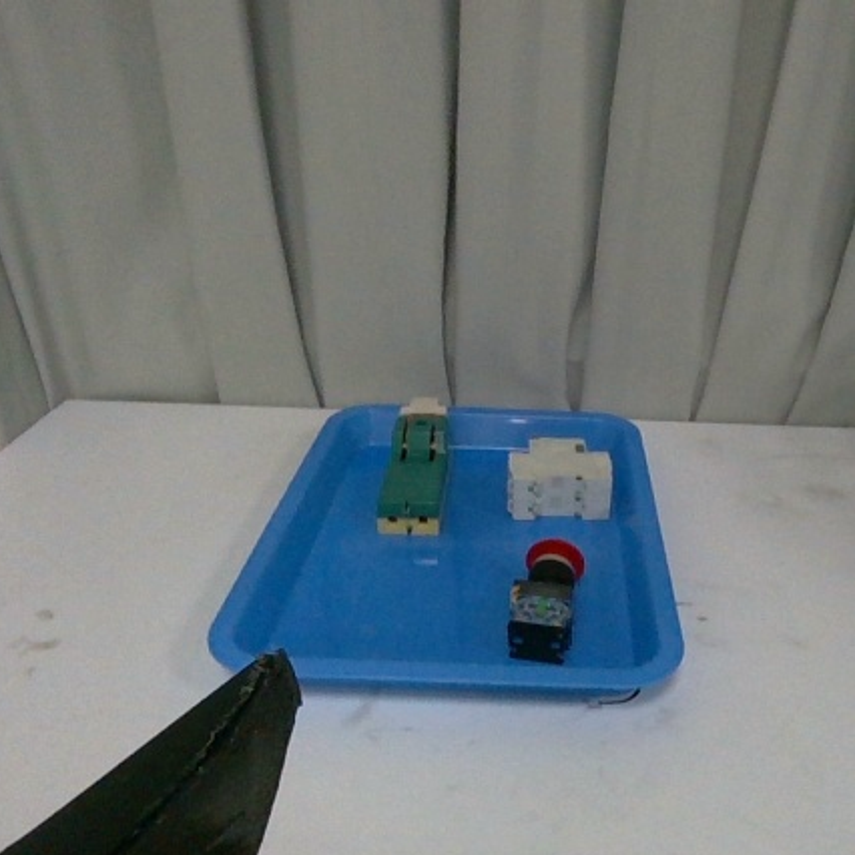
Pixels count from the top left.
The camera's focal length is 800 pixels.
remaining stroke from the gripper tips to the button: 30.4 cm.
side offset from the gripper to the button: Left 0.3 cm.
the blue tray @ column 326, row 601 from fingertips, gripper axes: Left 14.3 cm, down 24.9 cm, forward 33.6 cm.
